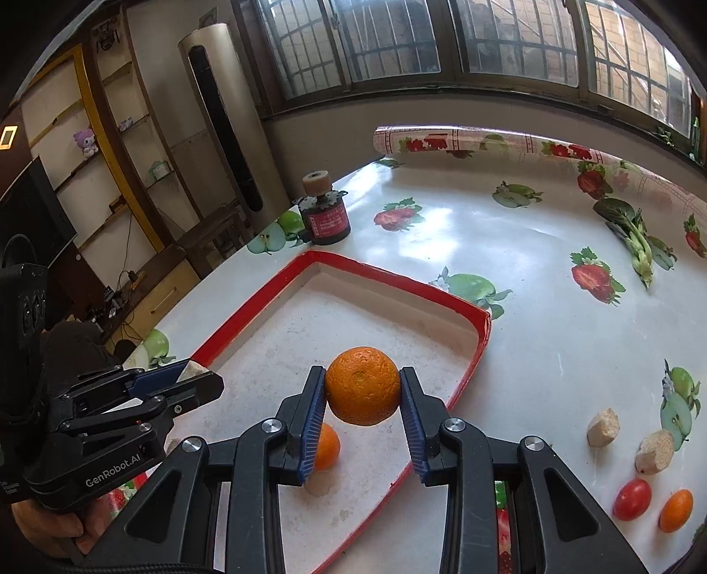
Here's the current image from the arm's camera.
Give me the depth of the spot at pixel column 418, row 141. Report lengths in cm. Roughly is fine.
40 centimeters.

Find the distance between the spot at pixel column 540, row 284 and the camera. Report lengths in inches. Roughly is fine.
9 inches.

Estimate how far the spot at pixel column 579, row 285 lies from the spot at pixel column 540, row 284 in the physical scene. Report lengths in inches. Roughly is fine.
2 inches.

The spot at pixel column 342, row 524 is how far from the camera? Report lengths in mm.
133 millimeters.

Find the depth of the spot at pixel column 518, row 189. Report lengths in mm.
363 millimeters.

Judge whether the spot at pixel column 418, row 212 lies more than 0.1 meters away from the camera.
Yes.

